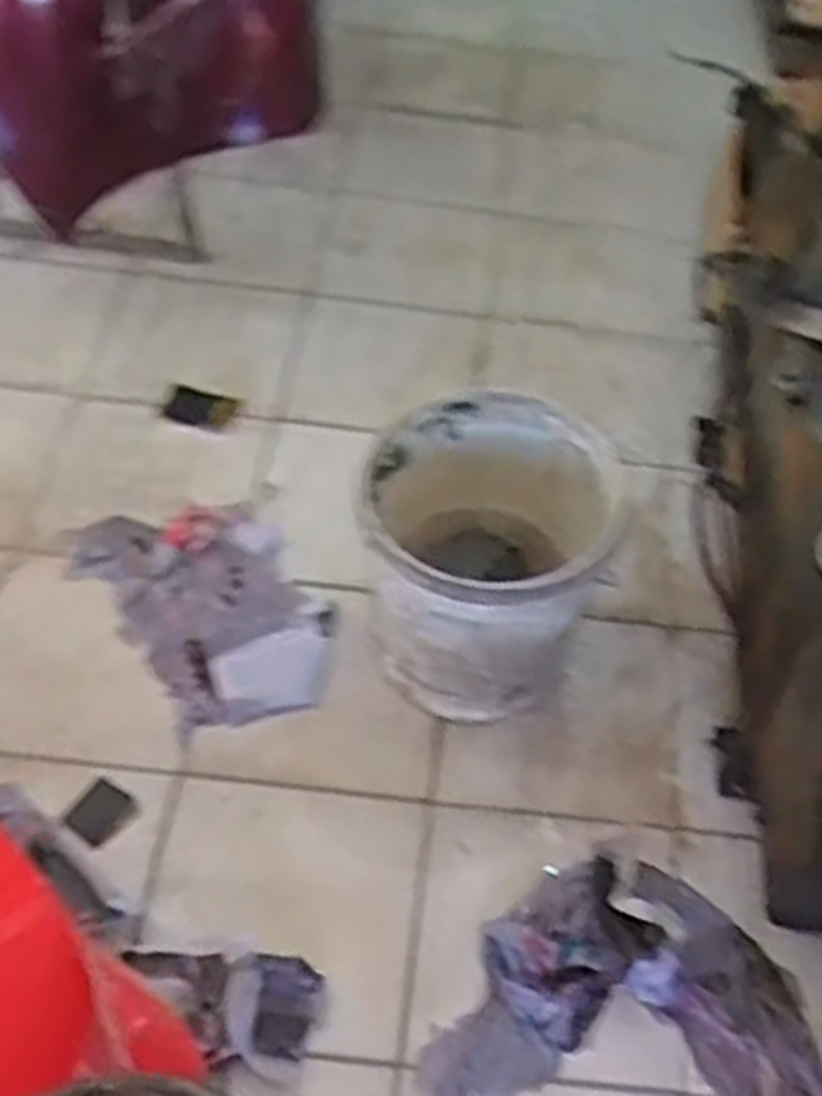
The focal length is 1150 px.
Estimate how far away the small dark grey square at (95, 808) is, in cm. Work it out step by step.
Edge pixels: (123, 789), (77, 836)
True size ~ 7.6 cm
Apparent size = sqrt((123 - 77)**2 + (836 - 789)**2) = 66 px
Distance from the camera = focal length * true size / apparent size = 1150 * 7.6 / 66 = 132.4 cm
